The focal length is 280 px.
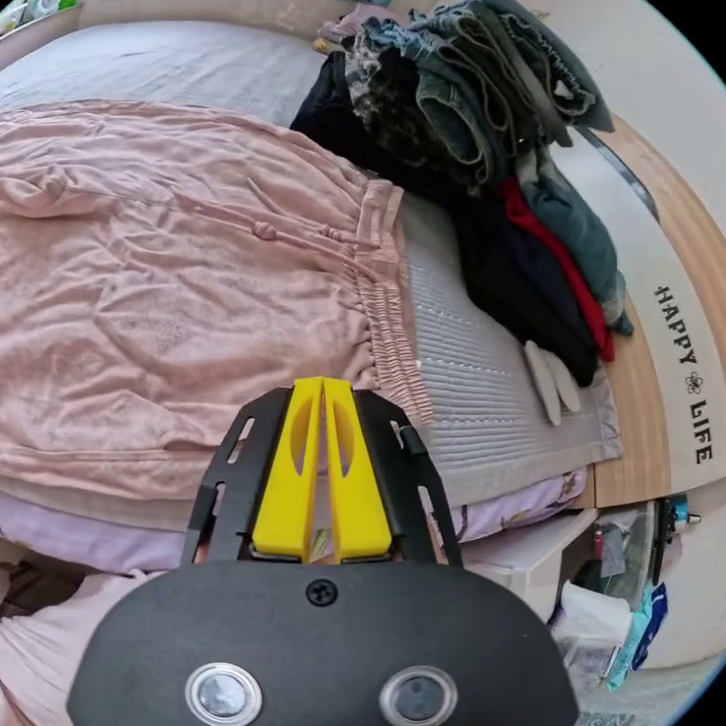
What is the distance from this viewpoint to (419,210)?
1.435ft

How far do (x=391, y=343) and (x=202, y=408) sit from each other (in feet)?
0.564

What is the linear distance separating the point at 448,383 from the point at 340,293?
154mm

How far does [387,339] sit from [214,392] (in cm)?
15.8

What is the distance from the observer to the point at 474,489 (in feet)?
0.933

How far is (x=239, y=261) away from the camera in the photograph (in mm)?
214

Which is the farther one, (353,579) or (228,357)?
(228,357)

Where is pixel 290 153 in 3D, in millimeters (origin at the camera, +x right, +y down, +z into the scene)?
(-86, -275, 297)

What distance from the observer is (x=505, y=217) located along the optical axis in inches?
13.92

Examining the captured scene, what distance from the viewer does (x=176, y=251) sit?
0.186 metres

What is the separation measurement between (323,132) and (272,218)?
0.808 ft

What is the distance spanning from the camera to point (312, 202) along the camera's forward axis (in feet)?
0.913

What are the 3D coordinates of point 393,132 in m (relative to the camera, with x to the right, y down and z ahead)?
(0.058, -0.365, 0.356)

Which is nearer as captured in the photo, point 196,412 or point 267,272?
point 196,412

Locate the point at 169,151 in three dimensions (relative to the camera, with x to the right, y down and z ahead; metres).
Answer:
(-0.221, -0.262, 0.224)

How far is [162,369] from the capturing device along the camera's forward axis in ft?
0.509

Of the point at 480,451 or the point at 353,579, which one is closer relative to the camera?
the point at 353,579

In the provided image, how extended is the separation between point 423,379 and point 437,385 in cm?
2.0

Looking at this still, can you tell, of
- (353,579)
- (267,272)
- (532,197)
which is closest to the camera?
(353,579)

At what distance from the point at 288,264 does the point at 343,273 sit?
0.055m

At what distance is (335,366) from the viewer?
21.4 cm

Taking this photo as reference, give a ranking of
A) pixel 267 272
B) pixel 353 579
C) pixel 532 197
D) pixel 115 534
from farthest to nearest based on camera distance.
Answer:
pixel 532 197
pixel 267 272
pixel 115 534
pixel 353 579

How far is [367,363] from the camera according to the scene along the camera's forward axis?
0.764 ft
